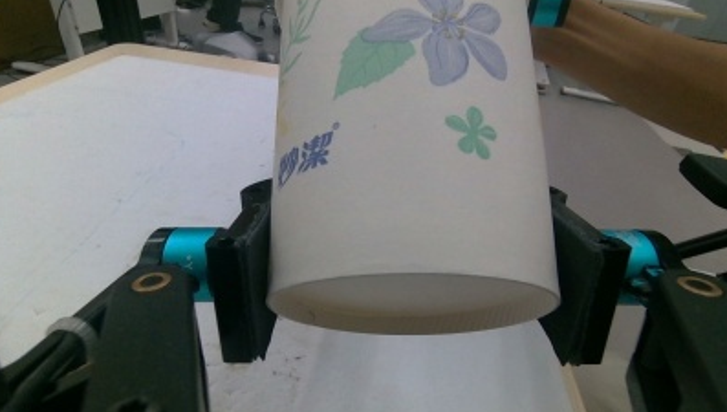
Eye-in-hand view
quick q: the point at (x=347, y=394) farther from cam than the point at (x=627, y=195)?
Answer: no
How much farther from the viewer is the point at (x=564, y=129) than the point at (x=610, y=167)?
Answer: approximately 0.37 metres
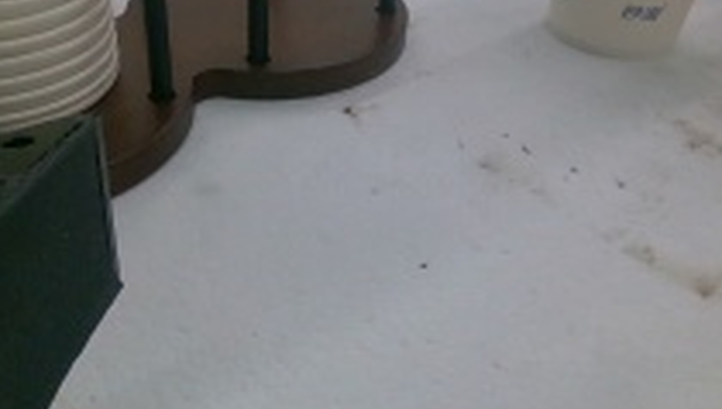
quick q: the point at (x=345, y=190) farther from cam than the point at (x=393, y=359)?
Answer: yes
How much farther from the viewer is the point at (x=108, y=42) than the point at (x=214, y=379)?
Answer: approximately 0.06 metres
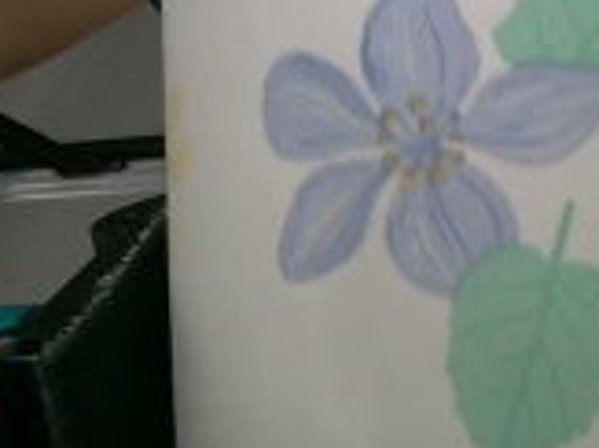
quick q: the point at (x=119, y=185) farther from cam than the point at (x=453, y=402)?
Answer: yes
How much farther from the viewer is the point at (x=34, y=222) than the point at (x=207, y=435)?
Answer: approximately 1.65 metres
